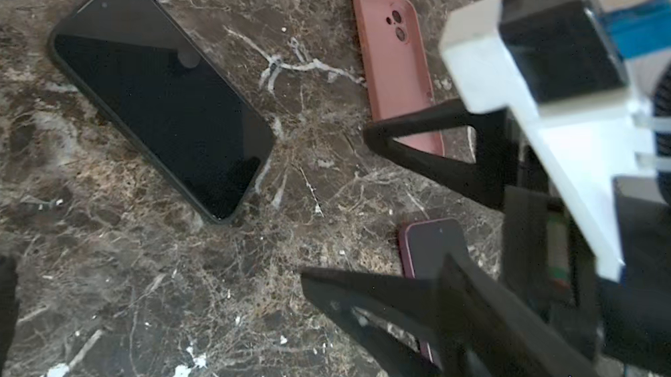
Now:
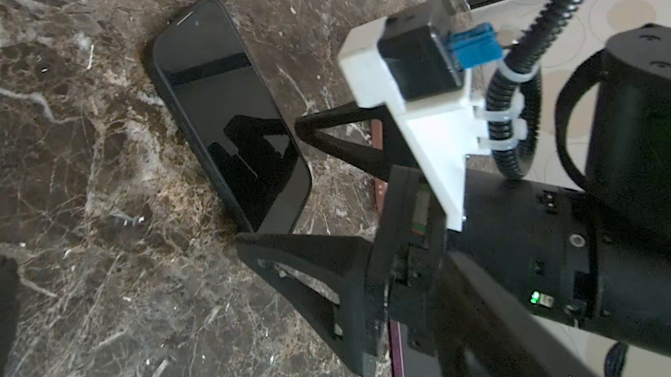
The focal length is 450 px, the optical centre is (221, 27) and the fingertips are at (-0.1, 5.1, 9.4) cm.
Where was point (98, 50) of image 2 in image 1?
out of view
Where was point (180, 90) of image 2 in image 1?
[93, 73]
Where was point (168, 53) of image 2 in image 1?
[72, 40]
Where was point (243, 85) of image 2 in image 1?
[175, 55]
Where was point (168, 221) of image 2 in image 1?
[92, 200]
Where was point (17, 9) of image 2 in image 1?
out of view
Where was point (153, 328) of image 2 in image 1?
[82, 301]
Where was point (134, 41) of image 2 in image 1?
[38, 37]
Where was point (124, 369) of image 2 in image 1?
[50, 342]
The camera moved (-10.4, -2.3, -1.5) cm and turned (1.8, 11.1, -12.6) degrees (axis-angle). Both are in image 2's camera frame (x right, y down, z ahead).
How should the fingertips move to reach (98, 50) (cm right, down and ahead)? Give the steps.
In image 1: out of view, so can't triangulate
Estimated depth ≈ 23.2 cm
Right of the camera = (x − centre x) × depth / focal length = (98 − 221) × 23.2 / 450 = -6.3 cm
Down from the camera = (y − centre y) × depth / focal length = (50 − 27) × 23.2 / 450 = 1.2 cm
From the fingertips = (right, down, depth) − fingertips = (-6.3, 1.2, 23.2) − (-0.1, 5.1, 9.4) = (-6.2, -3.9, 13.8) cm
Between the fingers? no
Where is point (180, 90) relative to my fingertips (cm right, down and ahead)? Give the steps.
In image 1: (93, 73)
Lens distortion: small
Corrected for the turn = (93, 73) rotated by (-1.8, -11.1, 12.6) degrees = (-17, 50)
Disparity in x = -17 − 180 = -197 px
Pixels from centre = -17 − 221 = -238 px
Depth = (focal length × move right − pixels from centre × move ahead) / disparity = (450 × (-10.4) − (-238) × (-1.5)) / (-197) = (-4680 − 357) / (-197) = -5037 / (-197) = 25.6 cm
Right of the camera ≈ -2.3 cm
Down from the camera ≈ 3.4 cm
From the fingertips = (right, down, depth) − fingertips = (-2.3, 3.4, 25.6) − (-0.1, 5.1, 9.4) = (-2.2, -1.7, 16.2) cm
Between the fingers? no
